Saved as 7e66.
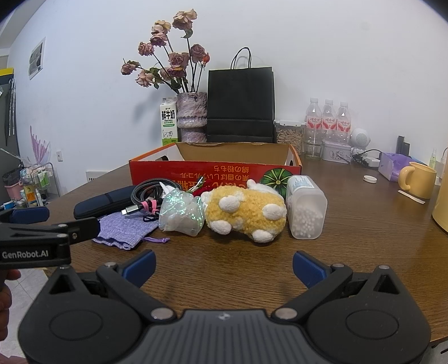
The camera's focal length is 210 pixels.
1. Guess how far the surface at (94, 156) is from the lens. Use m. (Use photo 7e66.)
1.231 m
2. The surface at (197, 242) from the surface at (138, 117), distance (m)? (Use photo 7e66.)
0.981 m
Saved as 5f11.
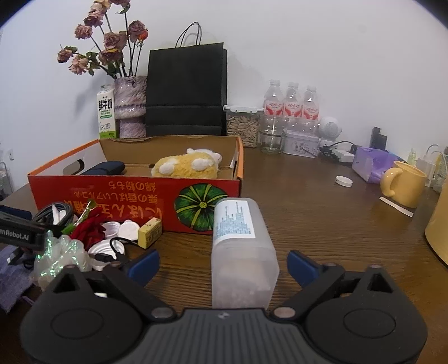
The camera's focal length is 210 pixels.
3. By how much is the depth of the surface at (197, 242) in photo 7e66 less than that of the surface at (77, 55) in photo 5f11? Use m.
0.159 m
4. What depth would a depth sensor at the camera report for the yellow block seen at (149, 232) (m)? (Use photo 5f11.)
0.209 m
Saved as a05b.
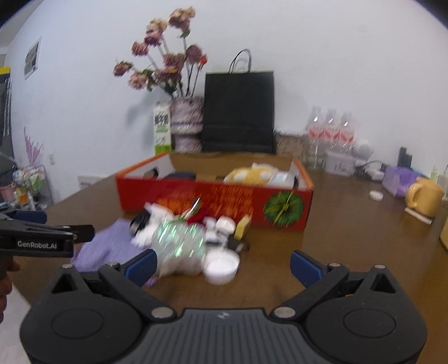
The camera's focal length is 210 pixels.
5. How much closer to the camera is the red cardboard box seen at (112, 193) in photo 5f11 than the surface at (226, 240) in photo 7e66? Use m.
0.048 m
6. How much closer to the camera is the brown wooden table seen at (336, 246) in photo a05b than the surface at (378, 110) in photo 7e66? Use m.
0.402 m
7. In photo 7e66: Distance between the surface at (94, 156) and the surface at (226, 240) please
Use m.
1.332 m
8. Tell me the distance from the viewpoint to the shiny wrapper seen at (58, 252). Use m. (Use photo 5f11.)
0.128 m
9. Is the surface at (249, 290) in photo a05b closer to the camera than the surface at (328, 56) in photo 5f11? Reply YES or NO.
YES
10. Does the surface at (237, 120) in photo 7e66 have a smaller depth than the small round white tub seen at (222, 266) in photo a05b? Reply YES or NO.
NO
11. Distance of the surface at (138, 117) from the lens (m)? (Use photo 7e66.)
1.036 m
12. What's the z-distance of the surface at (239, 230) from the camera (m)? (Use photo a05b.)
0.288 m
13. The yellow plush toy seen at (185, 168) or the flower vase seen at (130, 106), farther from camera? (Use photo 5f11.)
the flower vase
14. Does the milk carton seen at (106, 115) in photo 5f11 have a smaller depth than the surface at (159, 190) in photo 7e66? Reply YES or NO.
NO
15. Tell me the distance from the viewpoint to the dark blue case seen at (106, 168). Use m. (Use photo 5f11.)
0.354 m
